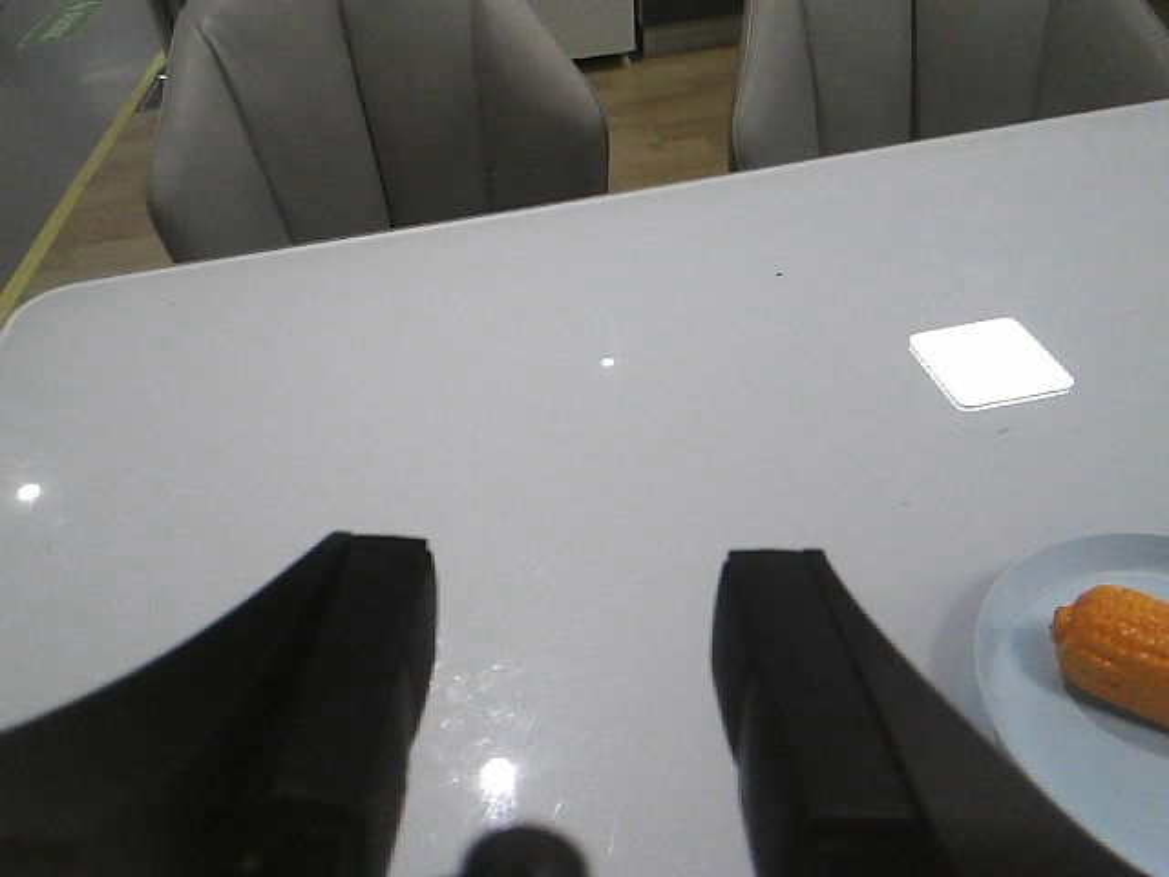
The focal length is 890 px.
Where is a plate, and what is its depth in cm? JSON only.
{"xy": [1098, 759], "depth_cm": 38.2}
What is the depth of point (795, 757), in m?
0.077
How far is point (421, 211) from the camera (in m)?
1.084
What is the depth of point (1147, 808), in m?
0.363
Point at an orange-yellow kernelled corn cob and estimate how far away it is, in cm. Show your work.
Pixel: (1109, 638)
Edges: (1110, 585), (1110, 702)
Size in the image = 702 − 585 = 117 px
Physical size ≈ 5.0 cm
Depth = focal length × physical size / size in the image = 890 × 5.0 / 117 = 38.0 cm
